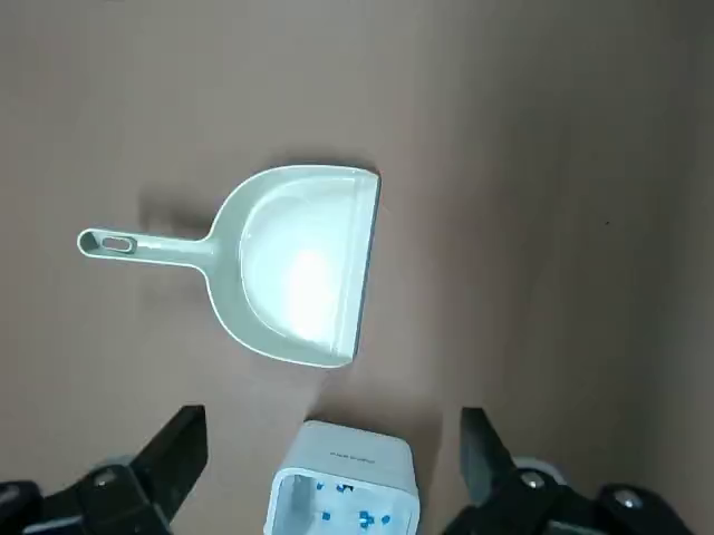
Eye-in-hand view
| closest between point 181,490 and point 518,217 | point 181,490 |
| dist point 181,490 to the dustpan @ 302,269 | 40.4 cm |
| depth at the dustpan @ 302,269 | 52.0 cm |
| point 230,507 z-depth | 56.9 cm |
